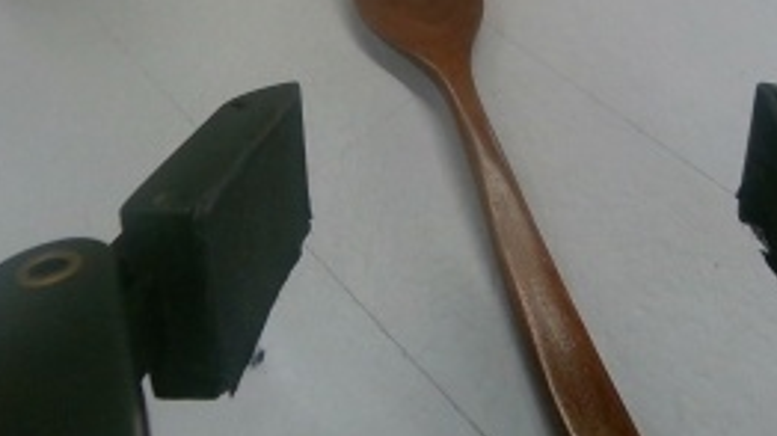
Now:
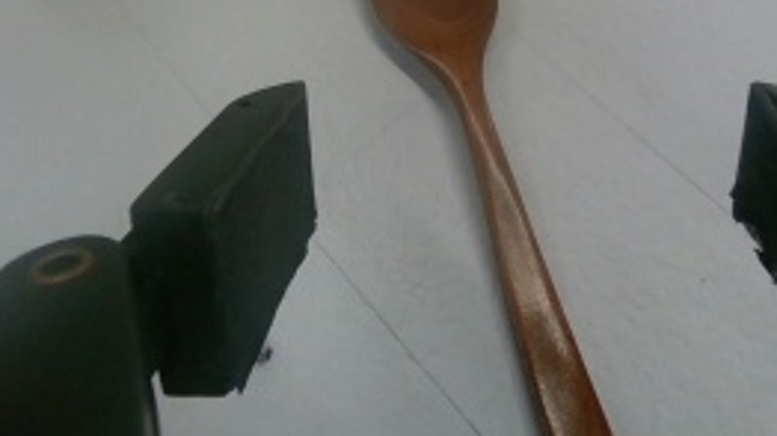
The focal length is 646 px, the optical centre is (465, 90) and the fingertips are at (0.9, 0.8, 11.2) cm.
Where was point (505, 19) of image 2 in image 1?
[491, 22]
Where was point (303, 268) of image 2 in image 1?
[297, 268]
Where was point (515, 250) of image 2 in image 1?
[514, 240]
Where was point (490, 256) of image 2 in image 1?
[488, 248]
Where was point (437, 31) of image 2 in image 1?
[424, 33]
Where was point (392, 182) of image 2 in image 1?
[382, 178]
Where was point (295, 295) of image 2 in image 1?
[284, 295]
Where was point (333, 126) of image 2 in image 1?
[318, 126]
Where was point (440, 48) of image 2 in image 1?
[428, 49]
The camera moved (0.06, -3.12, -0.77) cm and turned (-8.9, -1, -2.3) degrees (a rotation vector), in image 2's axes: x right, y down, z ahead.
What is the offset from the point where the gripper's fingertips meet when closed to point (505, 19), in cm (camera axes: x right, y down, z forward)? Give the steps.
Match in image 1: (491, 22)
Lens distortion: small
With the camera's turn undone = (491, 22) rotated by (8.9, 1, 2.3) degrees = (508, -81)
Shift in y = -81 - 19 = -100 px
Pixels from centre = -81 - 90 = -171 px
Depth = (focal length * move down - pixels from centre * move ahead) / shift = (646 * (-3.12) - (-171) * (-0.77)) / (-100) = (-2015.52 - 131.67) / (-100) = -2147.19 / (-100) = 21.5 cm
Right of the camera = (x - centre x) * depth / focal length = (505 - 465) * 21.5 / 646 = 1.3 cm
Down from the camera = (y - centre y) * depth / focal length = (19 - 90) * 21.5 / 646 = -2.4 cm
Offset = (right, down, depth) - fingertips = (1.3, -2.4, 21.5) - (0.9, 0.8, 11.2) = (0.4, -3.2, 10.3) cm
Between the fingers? no
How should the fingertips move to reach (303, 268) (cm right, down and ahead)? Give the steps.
Match in image 1: (297, 268)
Lens distortion: small
With the camera's turn undone = (297, 268) rotated by (8.9, 1, 2.3) degrees = (309, 157)
Shift in y = 157 - 268 = -111 px
Pixels from centre = 157 - 90 = 67 px
Depth = (focal length * move down - pixels from centre * move ahead) / shift = (646 * (-3.12) - 67 * (-0.77)) / (-111) = (-2015.52 - (-51.59)) / (-111) = -1963.93 / (-111) = 17.7 cm
Right of the camera = (x - centre x) * depth / focal length = (303 - 465) * 17.7 / 646 = -4.4 cm
Down from the camera = (y - centre y) * depth / focal length = (268 - 90) * 17.7 / 646 = 4.9 cm
Offset = (right, down, depth) - fingertips = (-4.4, 4.9, 17.7) - (0.9, 0.8, 11.2) = (-5.3, 4.1, 6.5) cm
Between the fingers? no
